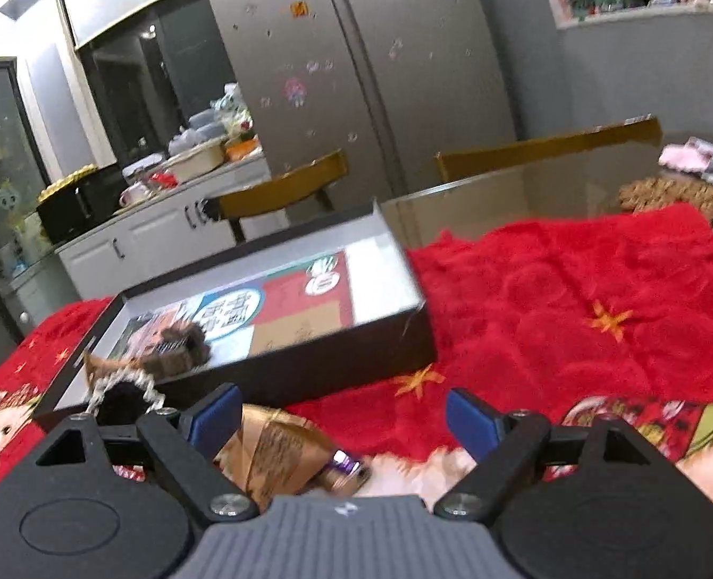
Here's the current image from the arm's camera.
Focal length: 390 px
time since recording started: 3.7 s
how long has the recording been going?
it's been going for 3.7 seconds.
What's the range from the camera to the box located at 267,319, in inches?
12.6 in
What's the camera's distance to the gold wrapper located at 278,452, in inches?
6.0 in
Which of the point at 412,59 and the point located at 347,468 is at the greater distance from the camera?
The point at 412,59
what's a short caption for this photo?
robot gripper over a festive kitchen table
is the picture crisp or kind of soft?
kind of soft and grainy
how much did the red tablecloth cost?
there's no way to tell its price from the photo.
how far the gold wrapper located at 278,452 from the point located at 347,468
(Unit: inches)
1.4 in
